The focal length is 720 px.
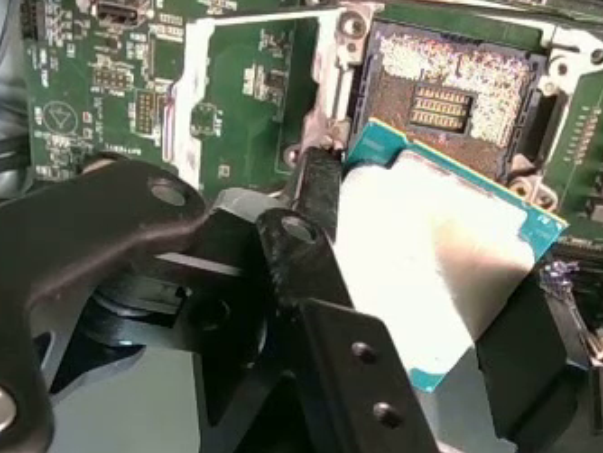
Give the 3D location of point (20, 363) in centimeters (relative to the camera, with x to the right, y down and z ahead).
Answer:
(-2.7, 1.3, 7.0)

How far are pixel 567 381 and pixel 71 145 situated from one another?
209 mm

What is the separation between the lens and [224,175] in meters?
0.271

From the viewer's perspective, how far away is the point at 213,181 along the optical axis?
27.3 centimetres

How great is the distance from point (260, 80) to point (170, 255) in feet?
0.509

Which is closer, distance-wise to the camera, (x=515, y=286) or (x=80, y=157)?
(x=515, y=286)

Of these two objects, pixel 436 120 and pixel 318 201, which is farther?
pixel 436 120

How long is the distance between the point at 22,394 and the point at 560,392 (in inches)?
3.37

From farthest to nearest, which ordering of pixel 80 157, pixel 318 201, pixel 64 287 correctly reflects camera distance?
pixel 80 157
pixel 318 201
pixel 64 287

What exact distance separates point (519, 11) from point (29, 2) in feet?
0.519

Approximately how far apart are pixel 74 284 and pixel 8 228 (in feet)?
0.033

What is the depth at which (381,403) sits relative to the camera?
0.078 m

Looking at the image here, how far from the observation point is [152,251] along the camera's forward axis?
0.102 metres

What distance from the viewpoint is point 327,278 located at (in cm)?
10.4

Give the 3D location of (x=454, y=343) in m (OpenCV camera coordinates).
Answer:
(0.031, 0.024, 0.144)

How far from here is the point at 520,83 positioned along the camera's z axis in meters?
0.241

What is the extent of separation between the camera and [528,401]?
0.393 ft

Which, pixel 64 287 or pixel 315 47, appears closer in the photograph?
pixel 64 287

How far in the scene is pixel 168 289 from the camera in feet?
0.356

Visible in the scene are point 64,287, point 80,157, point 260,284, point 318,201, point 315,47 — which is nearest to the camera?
point 64,287

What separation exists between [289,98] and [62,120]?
8.2 centimetres

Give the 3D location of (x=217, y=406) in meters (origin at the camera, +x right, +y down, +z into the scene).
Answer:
(-0.012, 0.027, 0.106)

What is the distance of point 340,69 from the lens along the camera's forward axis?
24.1 cm
